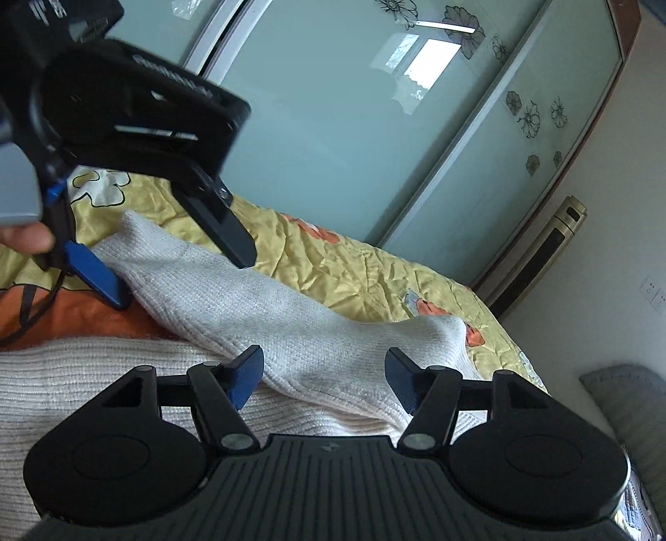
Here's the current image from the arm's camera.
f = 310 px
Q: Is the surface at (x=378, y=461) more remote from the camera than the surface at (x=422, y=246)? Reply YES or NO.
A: NO.
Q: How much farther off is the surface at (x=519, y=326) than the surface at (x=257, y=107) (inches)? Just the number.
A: 26.3
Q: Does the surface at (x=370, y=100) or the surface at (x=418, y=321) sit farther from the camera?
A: surface at (x=370, y=100)
